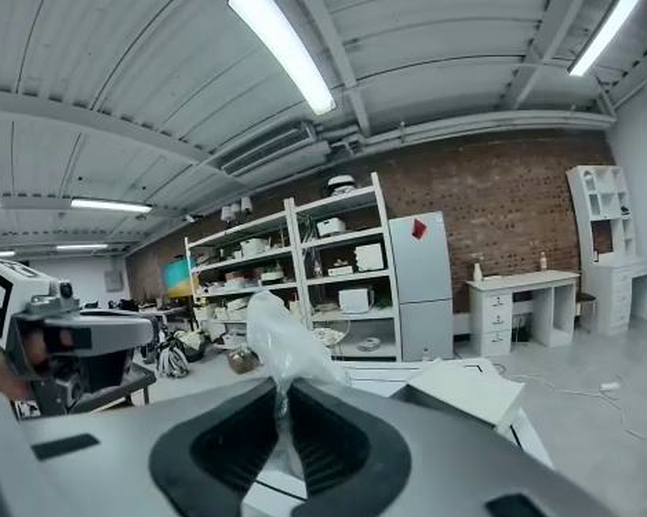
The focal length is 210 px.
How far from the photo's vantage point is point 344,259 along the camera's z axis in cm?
282.6

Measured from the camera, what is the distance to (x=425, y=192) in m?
2.542

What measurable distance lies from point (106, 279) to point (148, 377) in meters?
5.888

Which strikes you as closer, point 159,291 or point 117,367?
point 117,367

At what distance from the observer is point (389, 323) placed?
8.358 feet

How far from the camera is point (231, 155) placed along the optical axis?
2.569 m

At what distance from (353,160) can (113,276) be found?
6.826 meters

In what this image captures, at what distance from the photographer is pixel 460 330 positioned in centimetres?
238.7

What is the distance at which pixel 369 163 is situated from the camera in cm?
275.6

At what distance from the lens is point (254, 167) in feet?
8.590

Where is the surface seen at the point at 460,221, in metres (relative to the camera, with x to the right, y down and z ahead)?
(1.681, -0.475, 2.415)

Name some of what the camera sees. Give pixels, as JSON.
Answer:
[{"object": "crumpled plastic wrap", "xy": [273, 327]}]

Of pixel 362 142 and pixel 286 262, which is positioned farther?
pixel 286 262

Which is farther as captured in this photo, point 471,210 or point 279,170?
point 279,170

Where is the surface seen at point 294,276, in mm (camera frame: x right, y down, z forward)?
(-413, 255, 2963)

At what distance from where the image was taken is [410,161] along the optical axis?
2582 mm

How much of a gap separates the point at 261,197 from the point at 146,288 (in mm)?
4625

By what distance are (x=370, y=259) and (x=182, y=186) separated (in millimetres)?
3220
